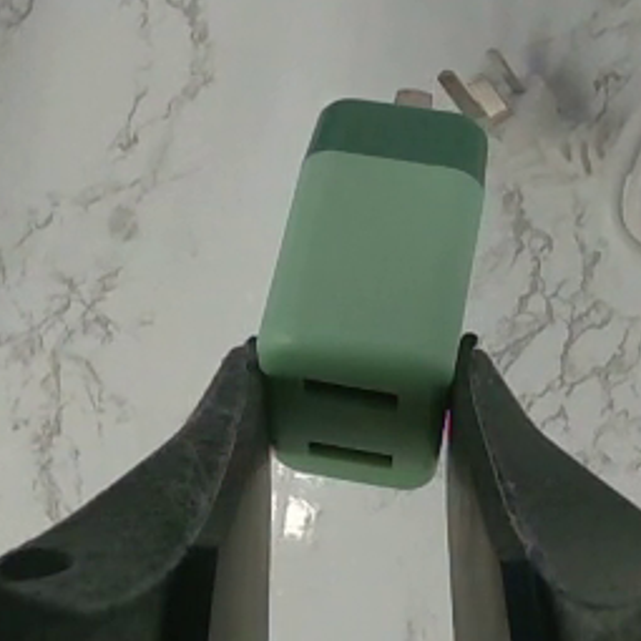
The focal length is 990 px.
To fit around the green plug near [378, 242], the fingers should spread 25 millimeters.
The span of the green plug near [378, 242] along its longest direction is 55 millimeters.
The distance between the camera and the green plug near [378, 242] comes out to 133 millimeters.
